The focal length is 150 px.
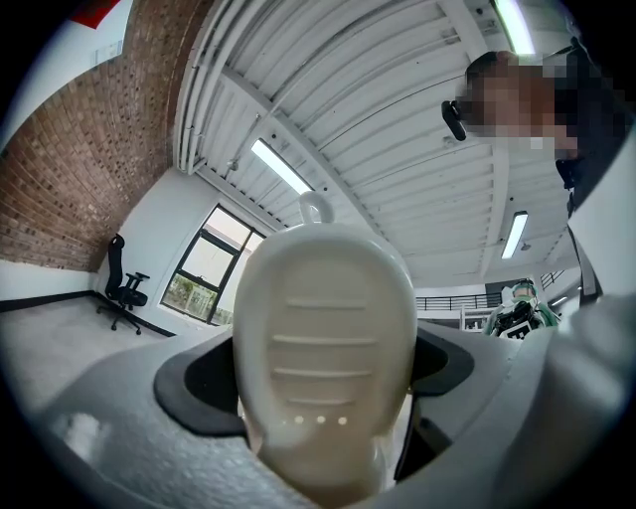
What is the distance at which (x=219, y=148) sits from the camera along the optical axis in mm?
1862

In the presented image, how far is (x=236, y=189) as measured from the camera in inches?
103.22

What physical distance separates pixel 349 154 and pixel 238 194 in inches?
87.06

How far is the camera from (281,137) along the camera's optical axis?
1580 millimetres

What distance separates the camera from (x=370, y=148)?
1463 millimetres

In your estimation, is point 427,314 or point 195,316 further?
point 427,314

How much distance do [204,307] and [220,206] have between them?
6.572ft

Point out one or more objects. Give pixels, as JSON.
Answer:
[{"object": "dish", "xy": [324, 339]}]

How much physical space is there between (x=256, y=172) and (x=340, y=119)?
1535mm

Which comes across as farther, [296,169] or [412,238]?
[412,238]

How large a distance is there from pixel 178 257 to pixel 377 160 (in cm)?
324.3

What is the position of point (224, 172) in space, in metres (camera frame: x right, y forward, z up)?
(-1.739, 2.321, 1.398)

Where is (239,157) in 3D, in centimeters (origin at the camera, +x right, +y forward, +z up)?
(-122.9, 197.7, 141.9)

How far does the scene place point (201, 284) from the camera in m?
2.29

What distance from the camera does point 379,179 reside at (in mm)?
1770

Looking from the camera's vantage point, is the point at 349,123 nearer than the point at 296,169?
Yes

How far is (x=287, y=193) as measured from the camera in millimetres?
2455

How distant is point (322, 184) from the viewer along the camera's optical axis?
6.873 ft
